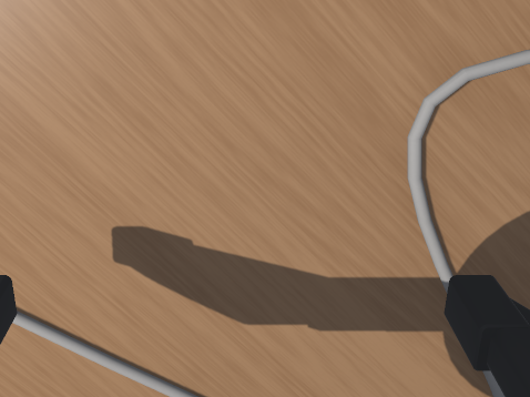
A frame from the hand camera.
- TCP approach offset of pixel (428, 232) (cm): 3.5
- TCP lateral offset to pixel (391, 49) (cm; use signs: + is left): -4.4
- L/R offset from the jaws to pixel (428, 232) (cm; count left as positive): -5.8
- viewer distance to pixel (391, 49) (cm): 16.3
